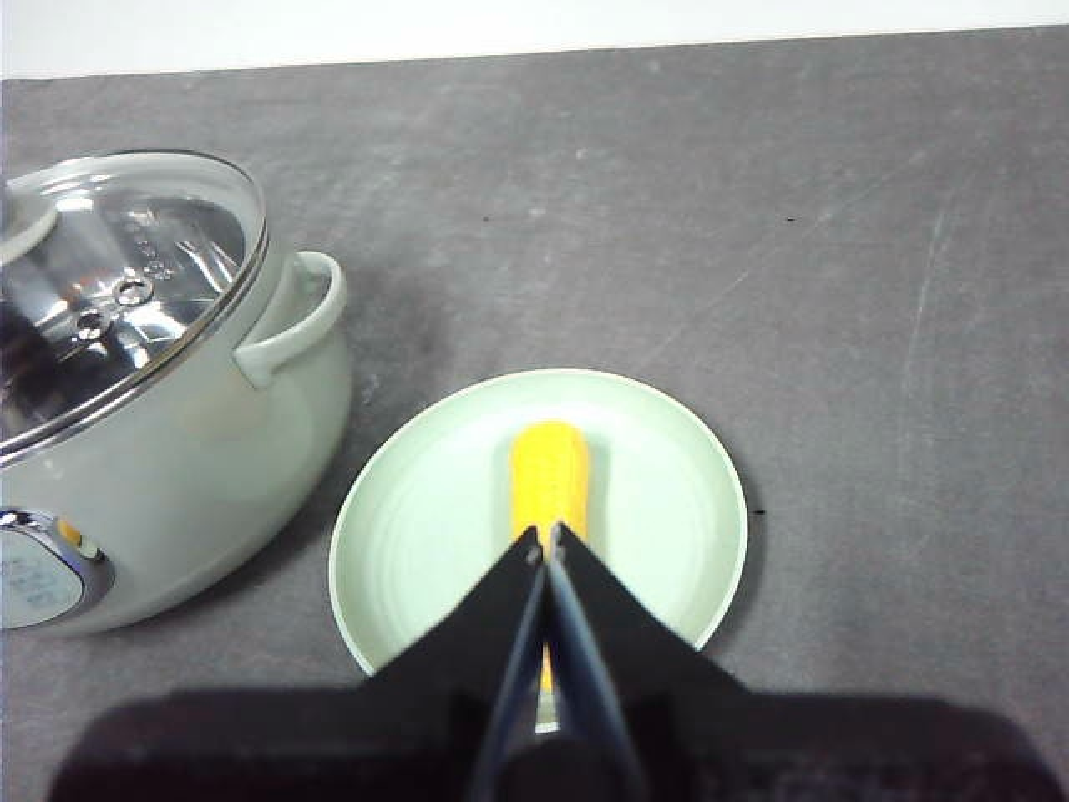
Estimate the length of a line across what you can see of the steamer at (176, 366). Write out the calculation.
Actual size ~ 25.0 cm
Endpoints: (176, 151), (176, 605)
Size in pixels = 605 - 151 = 454 px
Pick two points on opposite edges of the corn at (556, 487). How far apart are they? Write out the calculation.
Actual size ~ 3.6 cm
Endpoints: (511, 487), (587, 487)
Size in pixels = 587 - 511 = 76 px
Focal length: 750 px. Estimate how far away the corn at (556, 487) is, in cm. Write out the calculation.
Distance = focal length * actual size / size in pixels = 750 * 3.6 / 76 = 35.5 cm
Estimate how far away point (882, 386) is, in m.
0.414
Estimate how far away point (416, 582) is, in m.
0.373
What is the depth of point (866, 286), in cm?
46.9
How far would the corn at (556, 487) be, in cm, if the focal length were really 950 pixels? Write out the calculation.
Distance = focal length * actual size / size in pixels = 950 * 3.6 / 76 = 45.0 cm
